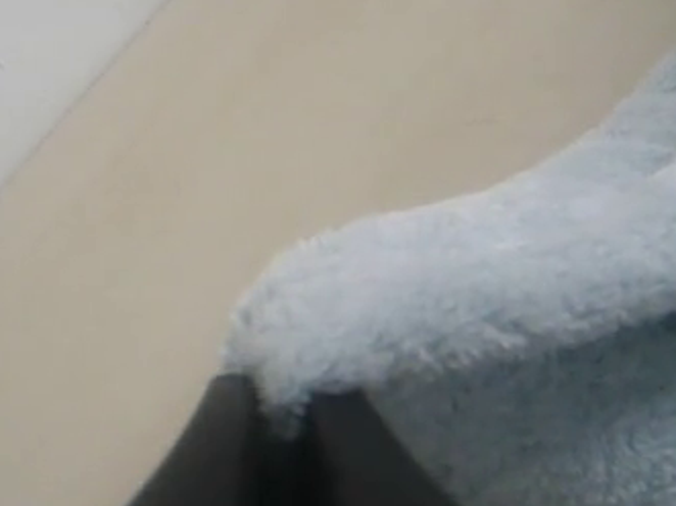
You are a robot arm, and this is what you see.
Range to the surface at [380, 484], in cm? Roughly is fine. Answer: about 9cm
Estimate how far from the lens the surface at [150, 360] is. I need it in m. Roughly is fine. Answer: about 0.40m
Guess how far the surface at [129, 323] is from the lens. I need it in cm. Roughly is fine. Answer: about 42cm
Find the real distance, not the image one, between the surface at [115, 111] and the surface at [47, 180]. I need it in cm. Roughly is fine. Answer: about 5cm
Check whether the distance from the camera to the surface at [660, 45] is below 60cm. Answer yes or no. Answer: yes
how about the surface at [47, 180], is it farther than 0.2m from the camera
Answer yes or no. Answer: yes
